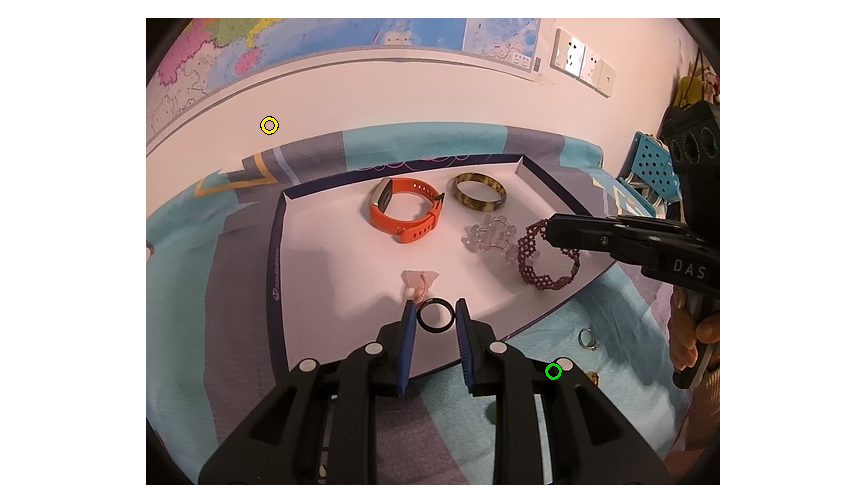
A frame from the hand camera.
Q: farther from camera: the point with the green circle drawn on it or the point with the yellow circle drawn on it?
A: point with the yellow circle drawn on it
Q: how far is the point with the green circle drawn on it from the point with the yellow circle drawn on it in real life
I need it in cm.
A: 34.1
